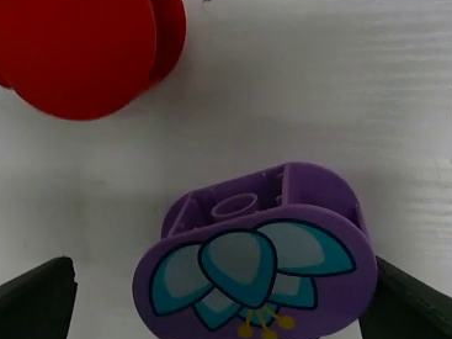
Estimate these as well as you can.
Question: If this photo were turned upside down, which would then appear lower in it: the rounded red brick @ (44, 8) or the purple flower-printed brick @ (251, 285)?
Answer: the rounded red brick

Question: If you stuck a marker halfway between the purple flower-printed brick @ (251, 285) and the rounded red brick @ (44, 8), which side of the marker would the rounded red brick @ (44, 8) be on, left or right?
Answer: left

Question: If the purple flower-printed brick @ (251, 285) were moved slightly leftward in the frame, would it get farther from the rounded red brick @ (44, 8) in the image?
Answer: no

